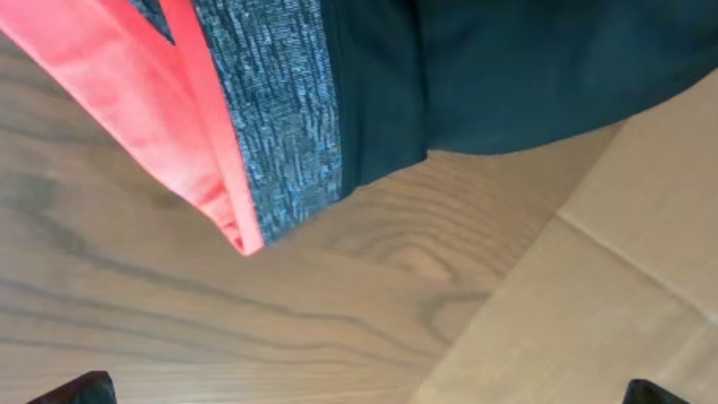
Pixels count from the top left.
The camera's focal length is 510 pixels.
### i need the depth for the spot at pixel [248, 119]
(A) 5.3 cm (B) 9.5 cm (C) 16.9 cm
C

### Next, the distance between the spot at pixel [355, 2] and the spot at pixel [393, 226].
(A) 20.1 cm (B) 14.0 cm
A

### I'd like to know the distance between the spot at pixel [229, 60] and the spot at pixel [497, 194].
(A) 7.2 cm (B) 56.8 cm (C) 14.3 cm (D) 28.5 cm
D

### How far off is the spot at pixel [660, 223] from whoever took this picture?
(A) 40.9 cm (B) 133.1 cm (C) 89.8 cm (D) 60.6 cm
A

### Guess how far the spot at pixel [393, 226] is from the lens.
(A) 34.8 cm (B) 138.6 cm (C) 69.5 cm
A

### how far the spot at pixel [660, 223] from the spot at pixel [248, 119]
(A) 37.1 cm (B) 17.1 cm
A

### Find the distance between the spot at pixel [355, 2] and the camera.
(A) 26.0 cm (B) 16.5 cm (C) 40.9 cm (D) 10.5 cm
B

